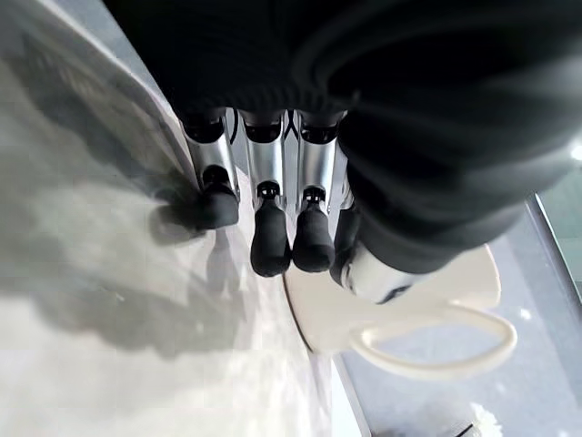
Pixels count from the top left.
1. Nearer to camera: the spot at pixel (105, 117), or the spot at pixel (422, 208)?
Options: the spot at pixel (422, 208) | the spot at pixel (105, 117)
the spot at pixel (422, 208)
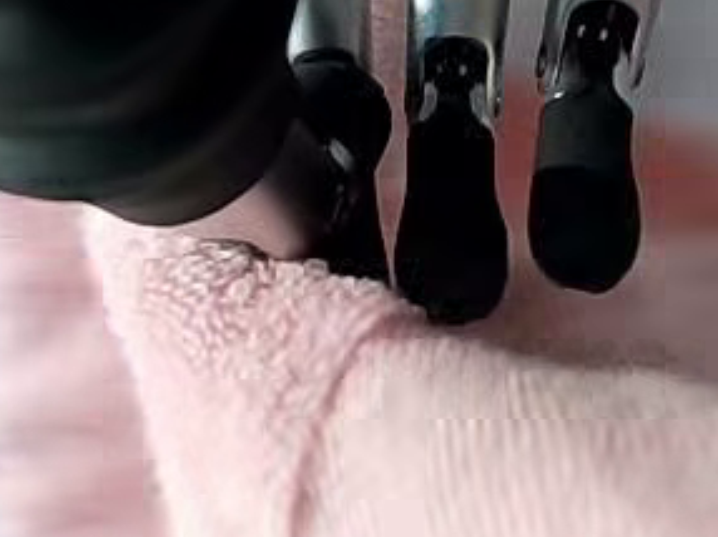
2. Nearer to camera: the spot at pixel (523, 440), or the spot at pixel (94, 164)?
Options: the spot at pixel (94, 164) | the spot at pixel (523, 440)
the spot at pixel (94, 164)
